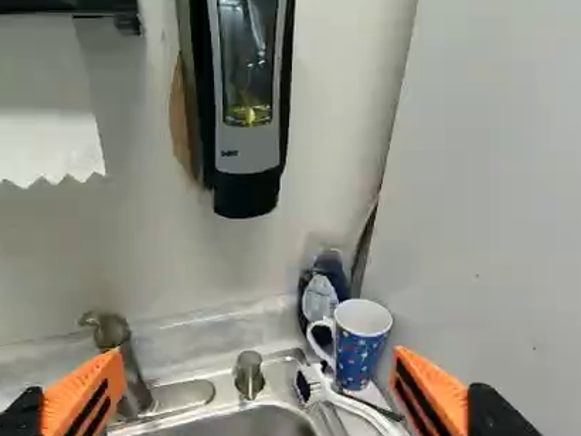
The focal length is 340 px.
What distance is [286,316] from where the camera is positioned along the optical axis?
0.633 m

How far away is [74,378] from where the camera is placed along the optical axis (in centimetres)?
12.7

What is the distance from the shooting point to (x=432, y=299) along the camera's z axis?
0.451 meters

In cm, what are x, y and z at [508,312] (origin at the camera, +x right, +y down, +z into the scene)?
(21.9, 9.7, 35.3)

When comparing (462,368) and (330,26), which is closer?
(462,368)

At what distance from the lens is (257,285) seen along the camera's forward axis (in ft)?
2.020

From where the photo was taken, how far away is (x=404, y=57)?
529 mm

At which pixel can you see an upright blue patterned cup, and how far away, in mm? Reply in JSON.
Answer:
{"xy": [360, 343], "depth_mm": 495}

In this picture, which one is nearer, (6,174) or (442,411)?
(442,411)

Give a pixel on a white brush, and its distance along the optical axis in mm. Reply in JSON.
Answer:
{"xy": [384, 431], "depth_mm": 468}

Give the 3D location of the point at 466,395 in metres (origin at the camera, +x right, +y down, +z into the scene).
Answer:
(0.069, 0.070, 0.130)

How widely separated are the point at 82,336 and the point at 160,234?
0.745ft

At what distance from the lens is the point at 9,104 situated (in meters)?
0.235

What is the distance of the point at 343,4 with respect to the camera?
18.65 inches

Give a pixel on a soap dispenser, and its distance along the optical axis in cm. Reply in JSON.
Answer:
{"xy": [247, 51], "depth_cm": 36.9}

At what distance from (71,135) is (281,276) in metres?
0.437

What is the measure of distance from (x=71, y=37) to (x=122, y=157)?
221mm

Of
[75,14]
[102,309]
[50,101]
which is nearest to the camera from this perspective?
[75,14]

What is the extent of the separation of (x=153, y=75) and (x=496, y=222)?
0.419 metres

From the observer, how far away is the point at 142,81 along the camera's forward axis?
427 millimetres
